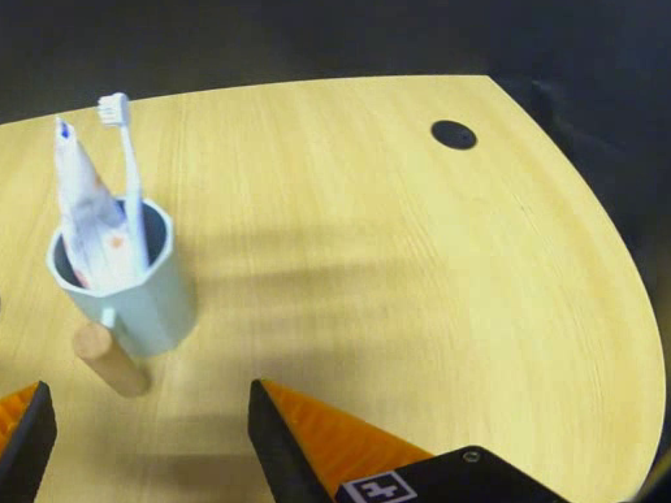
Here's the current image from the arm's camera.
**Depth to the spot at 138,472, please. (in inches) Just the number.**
8.3

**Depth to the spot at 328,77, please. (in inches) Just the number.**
21.2

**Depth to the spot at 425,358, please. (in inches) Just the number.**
11.5

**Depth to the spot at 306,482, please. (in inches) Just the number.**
3.7

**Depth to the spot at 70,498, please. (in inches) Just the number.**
7.3

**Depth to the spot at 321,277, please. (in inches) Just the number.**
12.9

